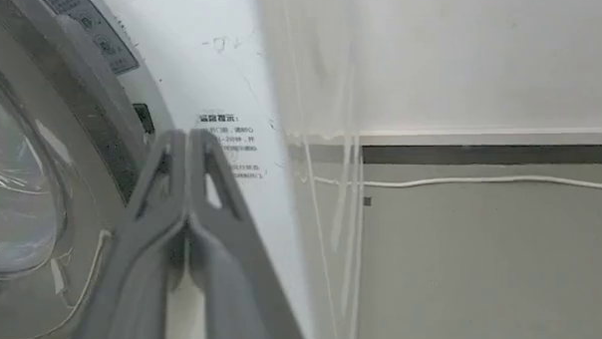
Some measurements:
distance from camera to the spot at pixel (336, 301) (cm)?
The range from the camera to the spot at pixel (336, 301) is 47.0 cm.

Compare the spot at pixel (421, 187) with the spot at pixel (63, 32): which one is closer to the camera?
From the camera's viewpoint, the closer of the spot at pixel (421, 187) and the spot at pixel (63, 32) is the spot at pixel (63, 32).

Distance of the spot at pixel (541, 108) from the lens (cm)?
From the lens, the spot at pixel (541, 108) is about 85.2 cm away.

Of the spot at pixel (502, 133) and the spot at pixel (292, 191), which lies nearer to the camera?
Weighing the spot at pixel (502, 133) against the spot at pixel (292, 191) for camera distance, the nearer is the spot at pixel (292, 191).

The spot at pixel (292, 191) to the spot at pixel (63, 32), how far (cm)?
A string stretched from the spot at pixel (292, 191) to the spot at pixel (63, 32) would measure 15.6 cm.

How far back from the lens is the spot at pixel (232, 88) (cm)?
The image puts the spot at pixel (232, 88) at a depth of 24.9 cm.

